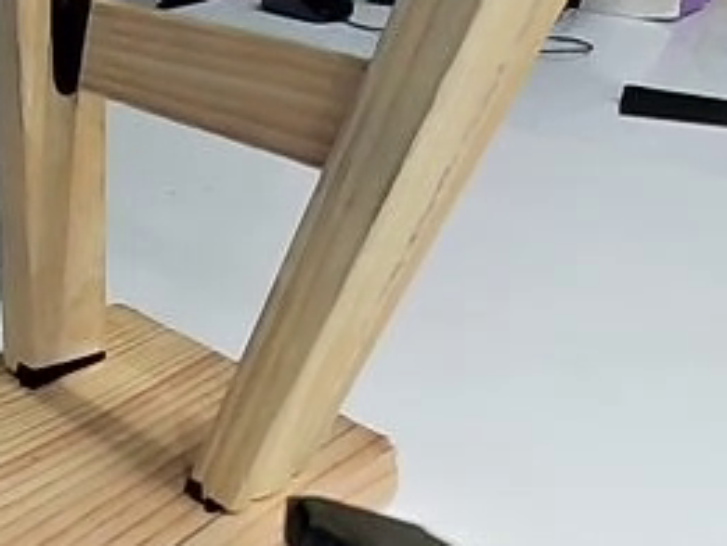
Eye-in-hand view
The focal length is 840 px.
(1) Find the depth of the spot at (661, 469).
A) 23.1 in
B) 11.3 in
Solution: B
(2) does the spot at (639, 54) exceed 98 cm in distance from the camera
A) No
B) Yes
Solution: A
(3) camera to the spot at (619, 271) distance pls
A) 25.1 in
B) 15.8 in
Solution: B
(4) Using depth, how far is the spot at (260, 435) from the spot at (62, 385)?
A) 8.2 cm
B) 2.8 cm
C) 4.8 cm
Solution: A
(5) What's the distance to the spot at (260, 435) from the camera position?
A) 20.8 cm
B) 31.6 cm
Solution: A
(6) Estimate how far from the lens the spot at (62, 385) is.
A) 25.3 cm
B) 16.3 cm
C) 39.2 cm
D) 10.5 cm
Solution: A
